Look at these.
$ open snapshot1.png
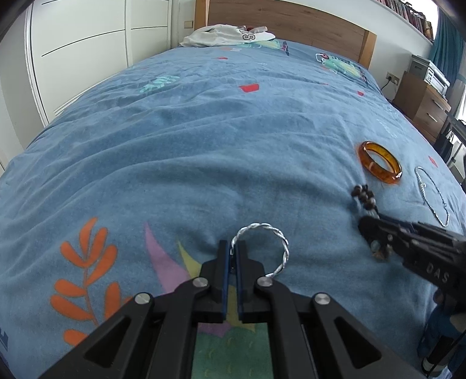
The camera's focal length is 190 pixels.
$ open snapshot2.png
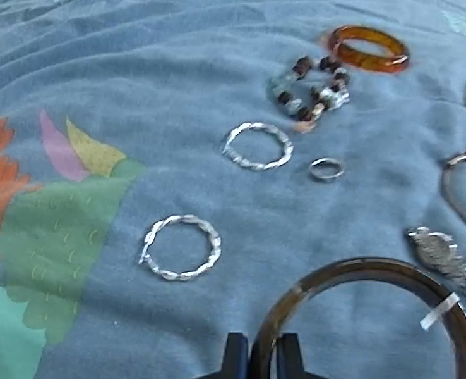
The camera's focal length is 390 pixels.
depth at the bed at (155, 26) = 35 cm
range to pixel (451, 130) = 26 cm
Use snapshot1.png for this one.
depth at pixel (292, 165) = 16 cm
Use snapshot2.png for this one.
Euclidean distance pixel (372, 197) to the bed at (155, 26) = 26 cm
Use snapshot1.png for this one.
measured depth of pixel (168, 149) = 16 cm
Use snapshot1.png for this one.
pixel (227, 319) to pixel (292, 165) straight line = 13 cm
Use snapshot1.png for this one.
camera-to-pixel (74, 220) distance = 11 cm
